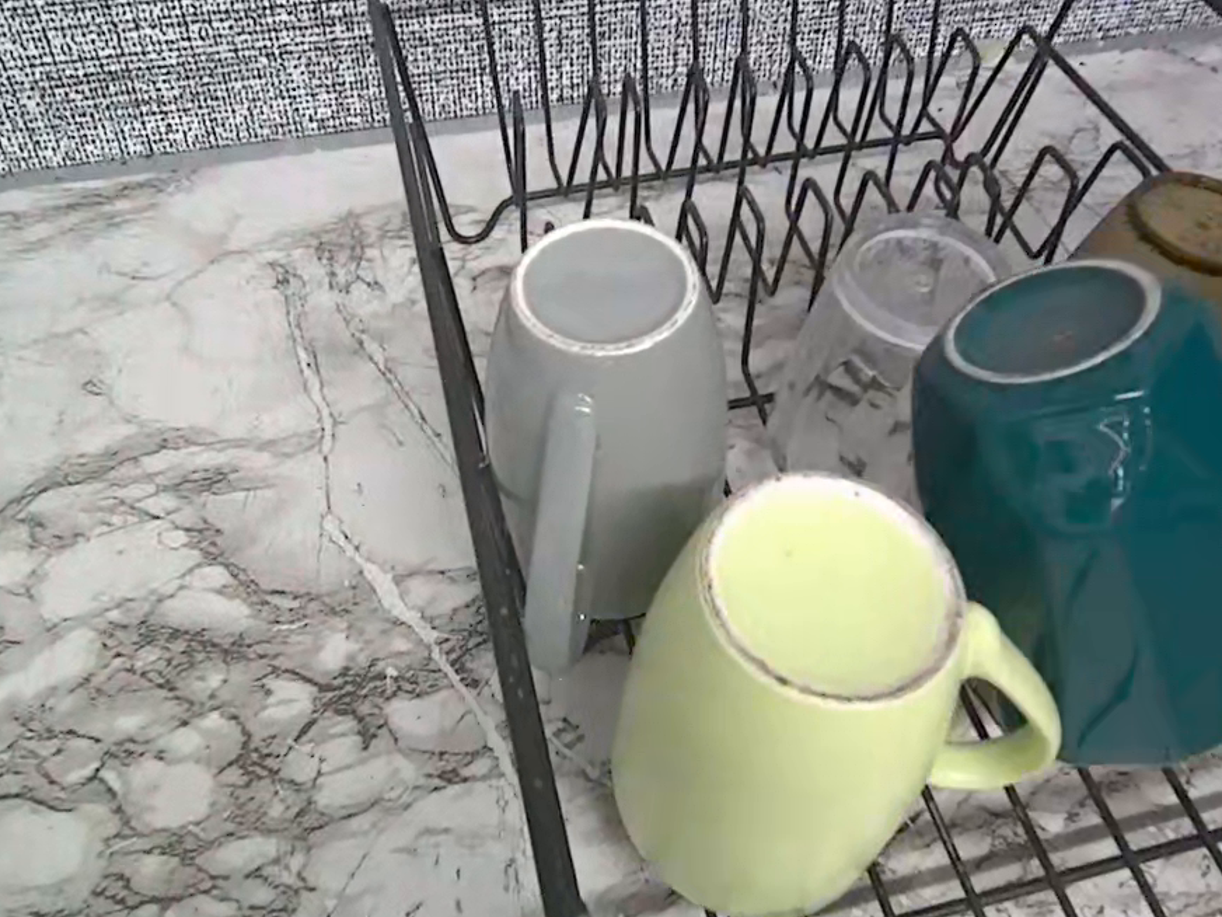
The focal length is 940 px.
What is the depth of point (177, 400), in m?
0.406
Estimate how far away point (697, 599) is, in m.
0.210
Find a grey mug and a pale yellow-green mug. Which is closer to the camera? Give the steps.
Grey mug: at (604, 351), depth ≈ 24.9 cm
Pale yellow-green mug: at (819, 637), depth ≈ 20.2 cm
Depths: 20.2 < 24.9
Closer to the camera: pale yellow-green mug
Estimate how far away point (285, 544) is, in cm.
36.4
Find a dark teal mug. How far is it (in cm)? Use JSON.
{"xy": [1089, 403], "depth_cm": 20.3}
